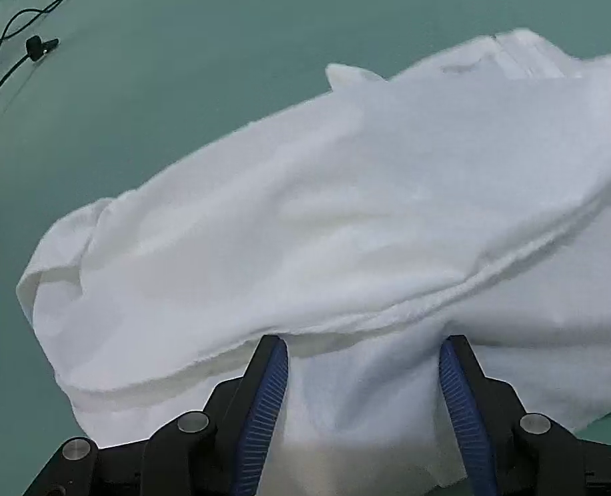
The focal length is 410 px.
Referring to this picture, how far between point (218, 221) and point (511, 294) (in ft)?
0.327

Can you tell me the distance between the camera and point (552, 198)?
0.114 m

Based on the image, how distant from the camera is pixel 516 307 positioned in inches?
4.45

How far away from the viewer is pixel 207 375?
0.126m

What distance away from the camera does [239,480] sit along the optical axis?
2.74 inches

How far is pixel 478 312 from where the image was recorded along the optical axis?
11.3 cm

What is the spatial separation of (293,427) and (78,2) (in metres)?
0.550

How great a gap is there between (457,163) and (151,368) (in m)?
0.125

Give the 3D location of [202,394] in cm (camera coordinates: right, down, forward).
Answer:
(-3.4, 4.7, 12.5)

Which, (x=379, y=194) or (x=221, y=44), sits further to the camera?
(x=221, y=44)

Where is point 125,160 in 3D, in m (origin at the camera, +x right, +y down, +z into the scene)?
(-0.113, -0.053, 0.235)

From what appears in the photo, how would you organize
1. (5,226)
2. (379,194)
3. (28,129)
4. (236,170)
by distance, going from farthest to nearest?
(28,129) > (5,226) > (236,170) > (379,194)

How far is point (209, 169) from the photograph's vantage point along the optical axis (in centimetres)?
15.7

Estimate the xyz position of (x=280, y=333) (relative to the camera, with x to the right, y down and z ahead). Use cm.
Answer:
(-0.8, 2.5, 12.0)

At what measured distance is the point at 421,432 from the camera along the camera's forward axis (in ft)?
0.370

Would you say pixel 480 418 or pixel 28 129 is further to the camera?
pixel 28 129

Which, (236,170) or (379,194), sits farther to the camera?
(236,170)

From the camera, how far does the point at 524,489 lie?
58 millimetres

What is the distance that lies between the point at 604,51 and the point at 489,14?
9.9 centimetres

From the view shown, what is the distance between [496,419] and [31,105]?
1.305ft

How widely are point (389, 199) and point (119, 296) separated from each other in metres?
0.106

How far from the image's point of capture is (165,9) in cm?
33.2

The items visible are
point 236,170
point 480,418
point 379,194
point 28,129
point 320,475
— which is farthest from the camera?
point 28,129
